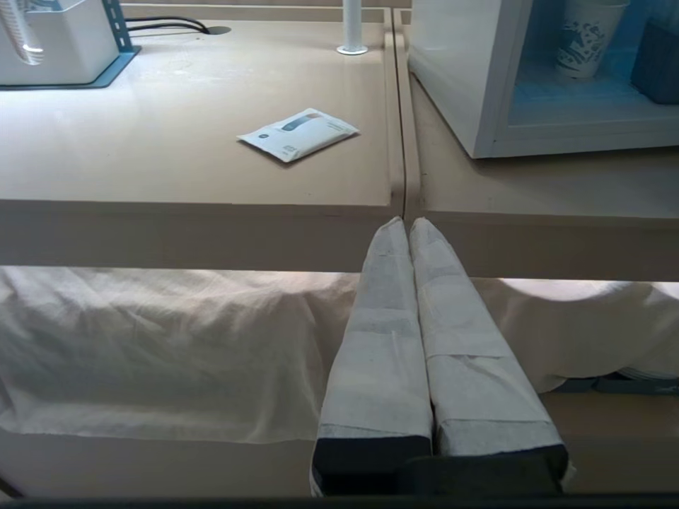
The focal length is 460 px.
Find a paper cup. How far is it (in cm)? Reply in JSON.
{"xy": [592, 43], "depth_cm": 56.7}
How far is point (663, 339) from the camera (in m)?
0.751
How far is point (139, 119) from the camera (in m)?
0.611
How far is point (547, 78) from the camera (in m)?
0.594
